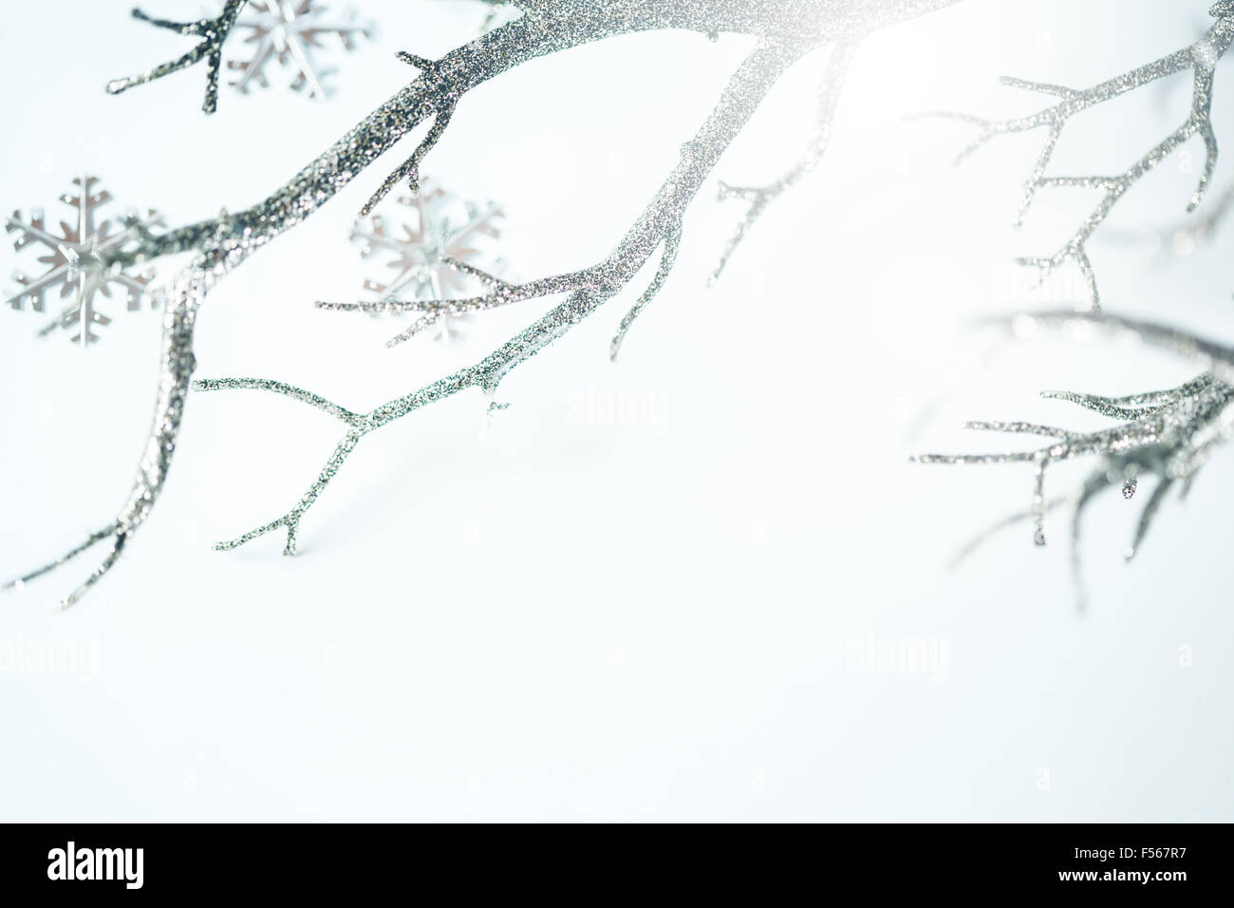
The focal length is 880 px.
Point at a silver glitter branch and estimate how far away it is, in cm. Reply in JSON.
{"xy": [564, 312], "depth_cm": 17.8}
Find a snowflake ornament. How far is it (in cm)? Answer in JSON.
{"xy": [431, 250], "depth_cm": 23.3}
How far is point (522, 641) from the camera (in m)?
0.201
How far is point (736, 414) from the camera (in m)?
0.226
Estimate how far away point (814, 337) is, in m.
0.230
